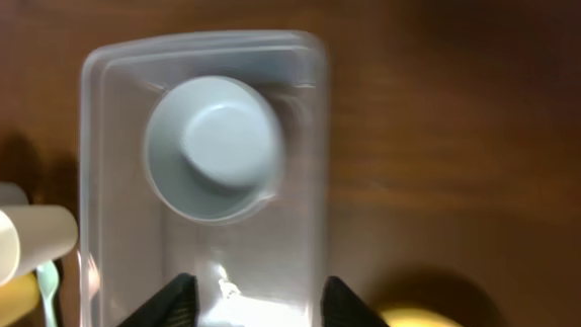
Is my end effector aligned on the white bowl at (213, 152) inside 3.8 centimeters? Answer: No.
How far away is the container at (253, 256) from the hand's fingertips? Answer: 9.7 inches.
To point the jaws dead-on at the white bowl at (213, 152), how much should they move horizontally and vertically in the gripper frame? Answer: Left by 1.7 inches, then down by 1.3 inches.
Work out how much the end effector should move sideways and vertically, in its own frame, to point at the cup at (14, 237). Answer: Left by 10.0 inches, then down by 4.9 inches.
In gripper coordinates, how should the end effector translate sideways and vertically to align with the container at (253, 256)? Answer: Left by 0.2 inches, then down by 5.5 inches.
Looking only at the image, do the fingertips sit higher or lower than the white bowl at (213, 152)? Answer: Lower.
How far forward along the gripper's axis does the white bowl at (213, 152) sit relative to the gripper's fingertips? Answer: 8.8 inches.
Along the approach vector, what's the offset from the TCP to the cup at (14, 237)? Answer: 8.4 inches.
